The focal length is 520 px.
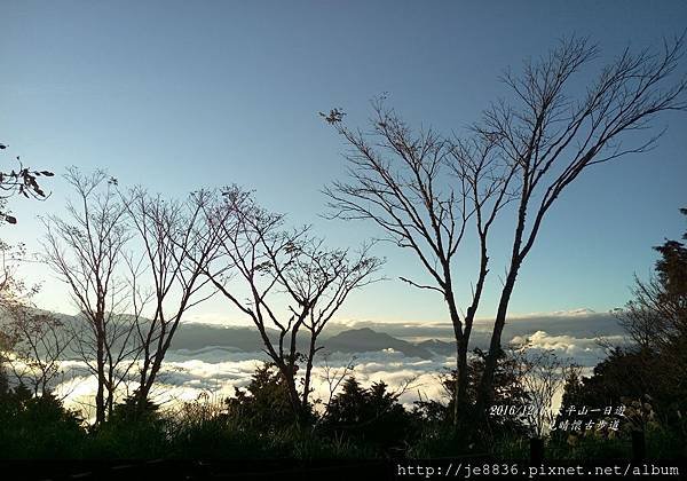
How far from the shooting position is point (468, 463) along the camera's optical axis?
6.99m

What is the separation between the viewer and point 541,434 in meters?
11.2

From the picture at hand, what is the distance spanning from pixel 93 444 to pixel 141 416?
111 cm

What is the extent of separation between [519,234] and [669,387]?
824cm

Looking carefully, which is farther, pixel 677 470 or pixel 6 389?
pixel 6 389

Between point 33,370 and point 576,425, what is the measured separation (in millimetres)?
15454

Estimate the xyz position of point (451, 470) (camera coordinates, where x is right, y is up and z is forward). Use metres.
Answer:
(1.42, -3.01, 6.81)

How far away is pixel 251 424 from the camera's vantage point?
25.3ft

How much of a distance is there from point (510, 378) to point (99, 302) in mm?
14726

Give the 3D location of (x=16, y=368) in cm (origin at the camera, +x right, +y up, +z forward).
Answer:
(-1022, -399, 1620)

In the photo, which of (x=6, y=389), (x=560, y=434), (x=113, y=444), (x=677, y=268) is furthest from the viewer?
(x=677, y=268)

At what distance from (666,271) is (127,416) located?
61.1 feet

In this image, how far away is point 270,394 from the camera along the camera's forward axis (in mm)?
17984

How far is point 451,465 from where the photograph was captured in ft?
22.5

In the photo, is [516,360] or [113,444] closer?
[113,444]

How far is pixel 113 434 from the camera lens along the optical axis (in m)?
6.11

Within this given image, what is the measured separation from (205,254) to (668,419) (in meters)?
13.4

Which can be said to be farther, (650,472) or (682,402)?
(682,402)

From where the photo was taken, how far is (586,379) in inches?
932

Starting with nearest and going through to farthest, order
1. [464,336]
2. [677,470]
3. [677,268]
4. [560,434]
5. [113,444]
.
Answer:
[113,444] < [677,470] < [560,434] < [464,336] < [677,268]

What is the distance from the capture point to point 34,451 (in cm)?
566

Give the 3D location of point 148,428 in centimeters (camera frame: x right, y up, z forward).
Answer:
(-234, -226, 622)

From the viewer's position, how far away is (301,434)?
760cm
